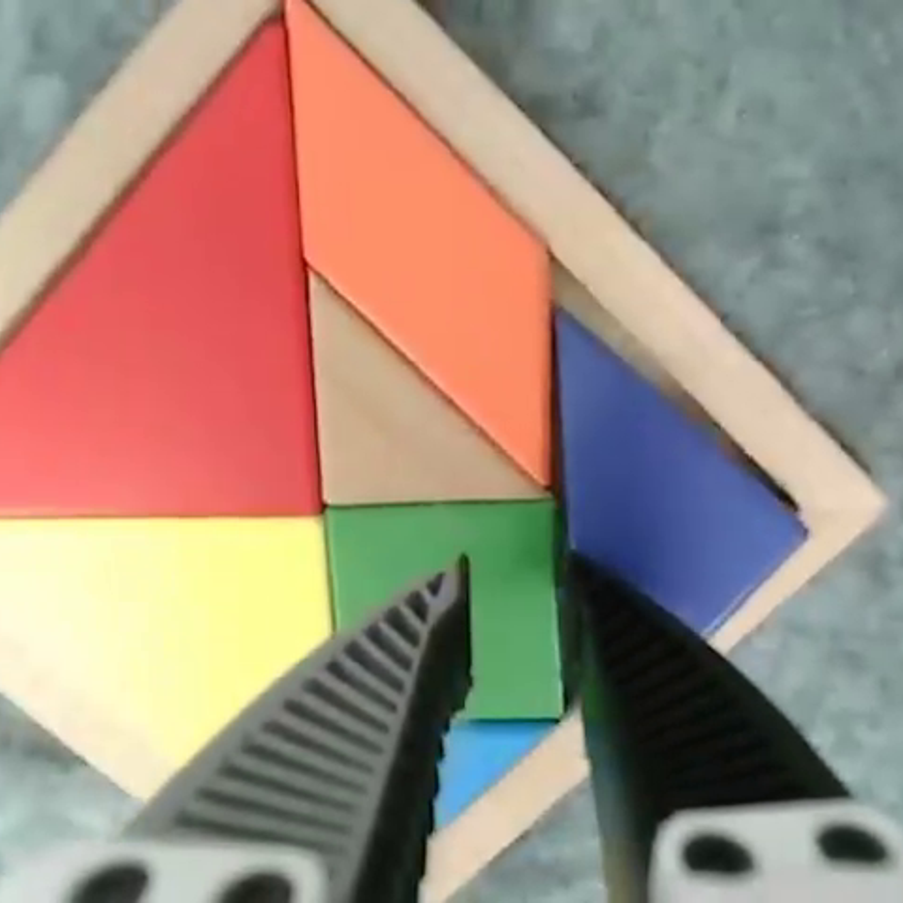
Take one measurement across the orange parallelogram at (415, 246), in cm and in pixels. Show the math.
Actual size ≈ 2.3 cm
Edges: (356, 307), (480, 181)
Apparent size = √((480 − 356)² + (307 − 181)²) = 177 px
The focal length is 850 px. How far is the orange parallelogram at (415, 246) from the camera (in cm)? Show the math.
Distance = focal length × actual size / apparent size = 850 × 2.3 / 177 = 11.0 cm
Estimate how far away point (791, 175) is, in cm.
10.8
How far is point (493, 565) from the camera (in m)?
0.12
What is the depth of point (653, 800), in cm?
8.1
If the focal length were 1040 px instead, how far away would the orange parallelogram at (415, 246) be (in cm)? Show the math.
Distance = focal length × actual size / apparent size = 1040 × 2.3 / 177 = 13.5 cm
